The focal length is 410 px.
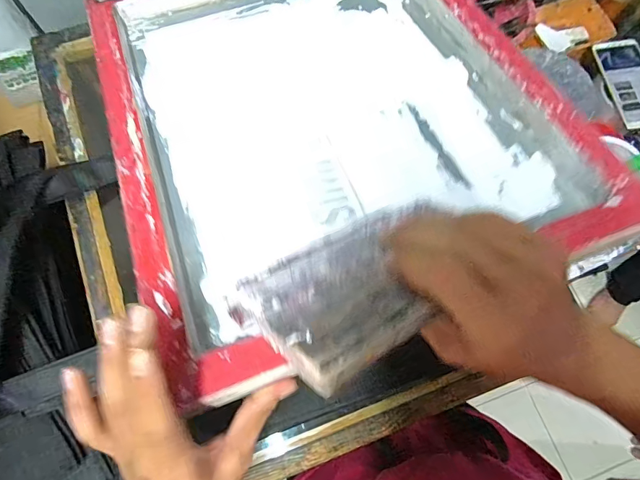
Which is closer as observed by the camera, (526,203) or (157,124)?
(526,203)

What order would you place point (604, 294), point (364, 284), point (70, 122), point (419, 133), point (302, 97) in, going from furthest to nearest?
1. point (604, 294)
2. point (70, 122)
3. point (302, 97)
4. point (419, 133)
5. point (364, 284)

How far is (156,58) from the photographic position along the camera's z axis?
1.615ft

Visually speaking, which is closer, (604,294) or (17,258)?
(17,258)

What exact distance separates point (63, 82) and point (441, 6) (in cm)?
46.3

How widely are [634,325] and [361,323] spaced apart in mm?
1620

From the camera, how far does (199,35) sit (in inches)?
20.21

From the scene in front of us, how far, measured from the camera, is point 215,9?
0.538 meters

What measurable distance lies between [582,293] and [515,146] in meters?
1.188

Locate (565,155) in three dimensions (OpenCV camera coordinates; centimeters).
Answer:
(21.6, -7.4, 36.7)

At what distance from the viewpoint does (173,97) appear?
1.517ft

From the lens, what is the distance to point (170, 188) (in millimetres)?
398

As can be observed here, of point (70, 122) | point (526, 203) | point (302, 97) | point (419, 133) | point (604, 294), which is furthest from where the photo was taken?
point (604, 294)

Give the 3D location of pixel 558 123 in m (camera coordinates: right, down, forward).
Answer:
(0.211, -0.103, 0.371)

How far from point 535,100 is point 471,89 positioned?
7.1cm

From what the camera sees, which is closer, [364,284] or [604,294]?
[364,284]

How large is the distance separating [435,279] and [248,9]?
18.40 inches

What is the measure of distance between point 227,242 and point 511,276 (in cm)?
23.9

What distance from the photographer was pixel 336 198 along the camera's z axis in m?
0.385

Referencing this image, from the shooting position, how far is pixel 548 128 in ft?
1.242

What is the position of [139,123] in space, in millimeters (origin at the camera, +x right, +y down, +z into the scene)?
(-173, -112, 401)

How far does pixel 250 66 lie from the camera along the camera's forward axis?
0.485 metres

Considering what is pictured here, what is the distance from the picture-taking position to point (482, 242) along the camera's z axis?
8.77 inches
